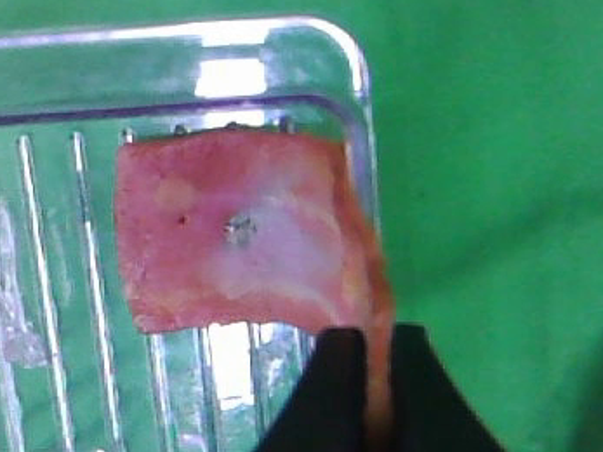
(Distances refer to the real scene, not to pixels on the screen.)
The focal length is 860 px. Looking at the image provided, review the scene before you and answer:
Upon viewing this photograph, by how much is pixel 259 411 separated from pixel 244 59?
7.8 cm

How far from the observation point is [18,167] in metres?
0.186

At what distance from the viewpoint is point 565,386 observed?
0.625 feet

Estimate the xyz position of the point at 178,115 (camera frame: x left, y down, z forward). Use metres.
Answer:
(0.026, -0.023, 0.179)

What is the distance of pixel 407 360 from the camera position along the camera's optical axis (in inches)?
4.12

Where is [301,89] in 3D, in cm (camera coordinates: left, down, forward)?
(0.0, -2.8, 17.6)

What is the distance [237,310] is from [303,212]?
0.027 metres

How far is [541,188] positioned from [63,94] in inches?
4.00

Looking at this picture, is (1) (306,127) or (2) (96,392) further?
(2) (96,392)

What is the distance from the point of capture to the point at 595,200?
17.9 cm

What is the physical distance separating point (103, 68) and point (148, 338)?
59mm

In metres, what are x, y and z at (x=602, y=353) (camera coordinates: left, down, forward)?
(-0.066, 0.028, 0.188)

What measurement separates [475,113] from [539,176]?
19 mm

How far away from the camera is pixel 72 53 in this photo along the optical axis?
17.8 cm

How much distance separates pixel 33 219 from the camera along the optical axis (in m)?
0.189

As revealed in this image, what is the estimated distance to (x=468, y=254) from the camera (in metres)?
0.184

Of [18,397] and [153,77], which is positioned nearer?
[153,77]

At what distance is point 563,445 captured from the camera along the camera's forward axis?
19.4 cm

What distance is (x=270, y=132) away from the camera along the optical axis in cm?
17.6

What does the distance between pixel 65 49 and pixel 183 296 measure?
57 millimetres
